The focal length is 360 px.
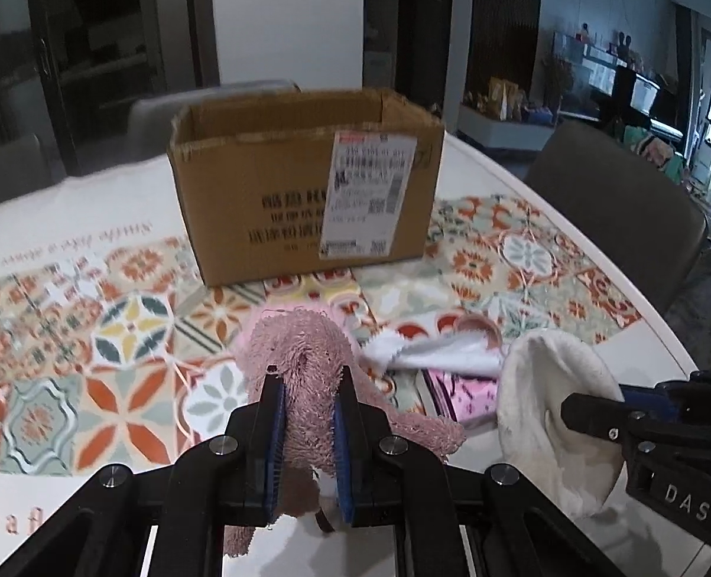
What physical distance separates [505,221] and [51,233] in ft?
2.169

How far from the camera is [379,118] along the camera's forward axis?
1.336ft

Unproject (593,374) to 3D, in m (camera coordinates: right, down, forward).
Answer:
(0.109, 0.038, 0.135)

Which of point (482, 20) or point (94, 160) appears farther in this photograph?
point (94, 160)

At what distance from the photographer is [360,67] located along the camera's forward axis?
130.7 cm

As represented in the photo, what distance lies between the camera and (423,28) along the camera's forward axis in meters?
2.513

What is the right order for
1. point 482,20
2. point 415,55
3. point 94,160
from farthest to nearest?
1. point 415,55
2. point 94,160
3. point 482,20

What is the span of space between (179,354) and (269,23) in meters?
1.326

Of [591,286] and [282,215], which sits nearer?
[282,215]

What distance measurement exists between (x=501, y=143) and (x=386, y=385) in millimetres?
2392

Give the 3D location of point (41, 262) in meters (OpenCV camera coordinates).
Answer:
(-0.414, -0.034, 0.350)

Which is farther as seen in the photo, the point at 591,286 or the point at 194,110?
the point at 591,286

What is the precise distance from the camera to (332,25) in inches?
45.26

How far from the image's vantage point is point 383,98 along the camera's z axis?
387 mm

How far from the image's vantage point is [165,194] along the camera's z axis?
47.8 centimetres

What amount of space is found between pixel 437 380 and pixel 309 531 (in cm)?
13.3

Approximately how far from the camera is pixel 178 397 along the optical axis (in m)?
0.248

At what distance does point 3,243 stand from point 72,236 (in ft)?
0.548

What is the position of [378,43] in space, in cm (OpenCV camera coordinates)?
(31.7, -249.4, 311.0)

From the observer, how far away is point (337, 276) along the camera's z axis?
36.3 centimetres

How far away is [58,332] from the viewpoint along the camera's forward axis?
274mm

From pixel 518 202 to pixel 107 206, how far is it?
2.069 ft

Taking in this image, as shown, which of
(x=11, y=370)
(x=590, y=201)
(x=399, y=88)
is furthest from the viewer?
(x=399, y=88)
